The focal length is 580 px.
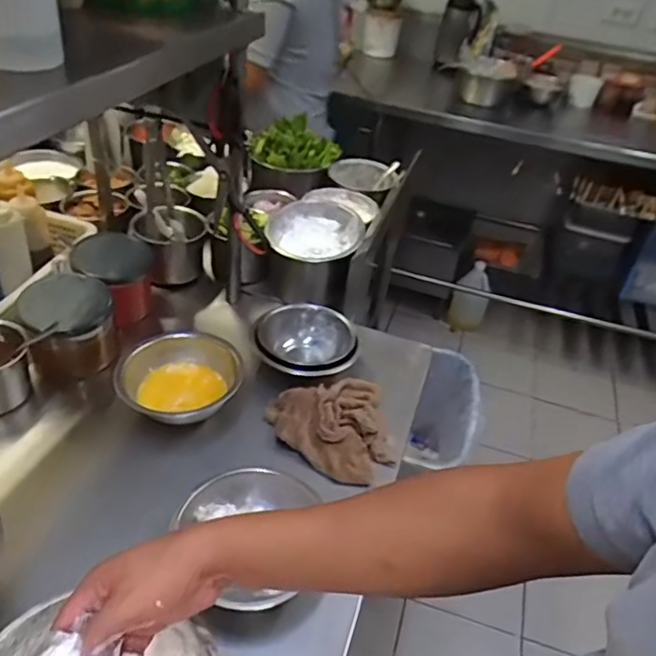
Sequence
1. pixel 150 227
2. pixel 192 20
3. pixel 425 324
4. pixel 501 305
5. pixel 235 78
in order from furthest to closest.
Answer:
pixel 425 324
pixel 501 305
pixel 150 227
pixel 235 78
pixel 192 20

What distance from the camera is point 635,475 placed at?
0.339 metres

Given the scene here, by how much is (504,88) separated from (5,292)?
2181 mm

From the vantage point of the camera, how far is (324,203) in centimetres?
115.3

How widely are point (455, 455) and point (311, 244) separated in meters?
0.596

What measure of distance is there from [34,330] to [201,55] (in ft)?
1.471

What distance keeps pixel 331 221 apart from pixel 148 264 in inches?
13.74

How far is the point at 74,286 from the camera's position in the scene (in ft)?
2.965

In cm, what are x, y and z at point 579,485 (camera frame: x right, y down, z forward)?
(15.8, 9.9, 36.6)

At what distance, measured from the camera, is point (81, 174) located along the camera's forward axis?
3.993ft

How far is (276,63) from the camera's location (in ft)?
4.903

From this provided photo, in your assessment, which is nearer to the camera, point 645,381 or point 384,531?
point 384,531

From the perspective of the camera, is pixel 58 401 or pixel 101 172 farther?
pixel 101 172

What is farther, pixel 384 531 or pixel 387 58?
pixel 387 58

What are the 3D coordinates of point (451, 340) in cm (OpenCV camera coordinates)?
(55.8, 5.5, 263.4)

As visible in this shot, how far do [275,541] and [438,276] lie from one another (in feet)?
6.651

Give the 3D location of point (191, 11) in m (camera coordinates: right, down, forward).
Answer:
(-0.173, -0.401, 0.739)

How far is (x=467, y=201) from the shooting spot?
2.835 m

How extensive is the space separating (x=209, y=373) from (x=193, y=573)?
0.469m

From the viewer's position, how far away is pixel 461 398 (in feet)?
4.821

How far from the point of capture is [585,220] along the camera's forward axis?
246.5 centimetres

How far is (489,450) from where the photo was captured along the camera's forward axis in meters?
2.112

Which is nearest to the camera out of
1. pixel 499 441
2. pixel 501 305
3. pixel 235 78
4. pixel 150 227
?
pixel 235 78
